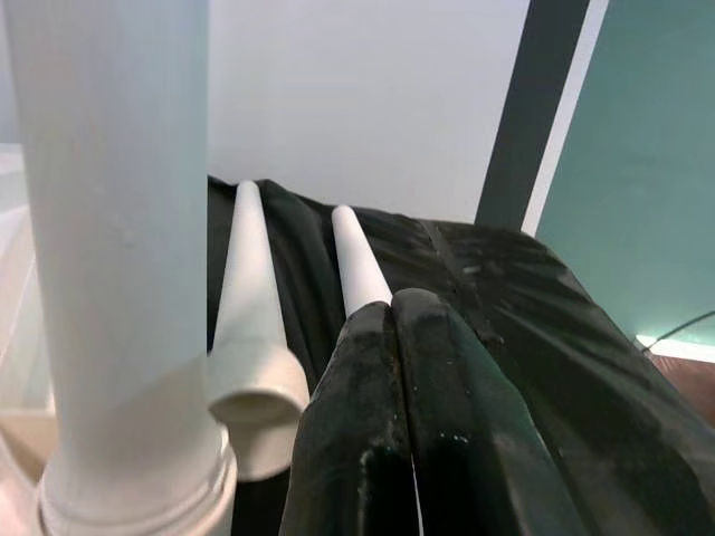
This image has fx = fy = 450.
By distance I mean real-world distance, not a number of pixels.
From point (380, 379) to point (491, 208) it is 63.8 cm.
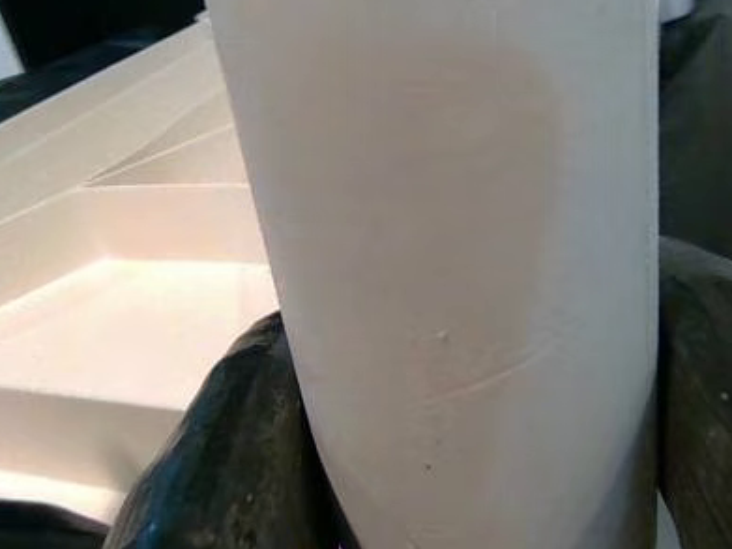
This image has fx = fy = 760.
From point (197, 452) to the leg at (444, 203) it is 2.9 cm.
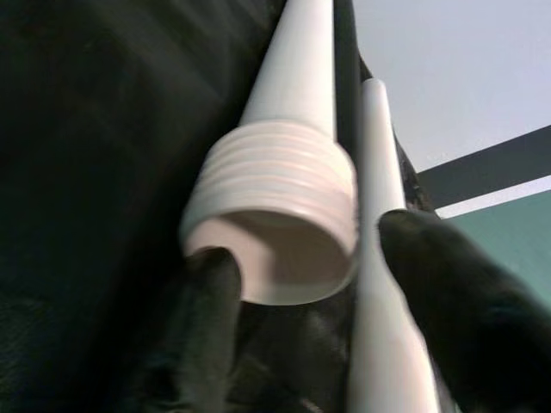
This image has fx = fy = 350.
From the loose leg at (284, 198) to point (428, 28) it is 43.0 cm.
